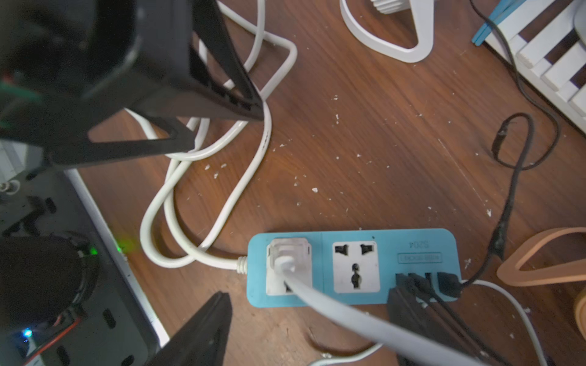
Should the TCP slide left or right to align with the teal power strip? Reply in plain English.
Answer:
Hmm, right.
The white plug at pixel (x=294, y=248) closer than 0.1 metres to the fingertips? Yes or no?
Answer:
Yes
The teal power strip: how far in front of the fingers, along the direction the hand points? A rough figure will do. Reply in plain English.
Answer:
That'd be 0.05 metres.
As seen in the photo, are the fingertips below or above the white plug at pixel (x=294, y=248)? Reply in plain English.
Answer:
The fingertips appear below the white plug at pixel (x=294, y=248) in the photo.
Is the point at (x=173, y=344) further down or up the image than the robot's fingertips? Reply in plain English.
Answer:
The point at (x=173, y=344) is further down in the image.
